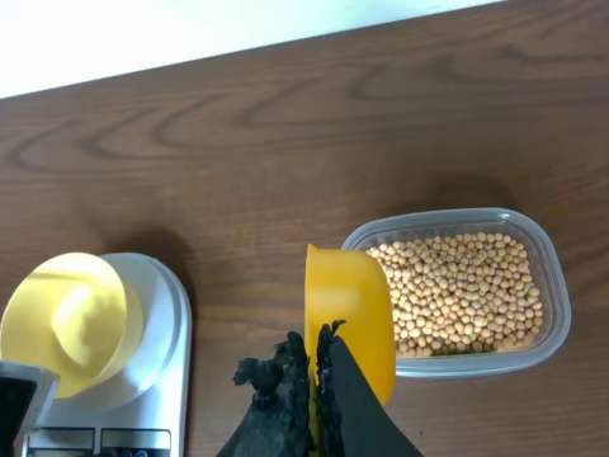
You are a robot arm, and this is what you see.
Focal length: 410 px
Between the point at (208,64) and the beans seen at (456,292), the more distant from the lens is the point at (208,64).
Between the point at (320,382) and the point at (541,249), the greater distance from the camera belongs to the point at (541,249).
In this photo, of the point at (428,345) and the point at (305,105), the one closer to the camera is the point at (428,345).
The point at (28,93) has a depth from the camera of 56 cm.
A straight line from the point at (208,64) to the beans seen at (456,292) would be 40 cm long.
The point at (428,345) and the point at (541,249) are 11 cm apart.
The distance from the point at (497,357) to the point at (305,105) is 32 cm.
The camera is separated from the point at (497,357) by 28 cm.
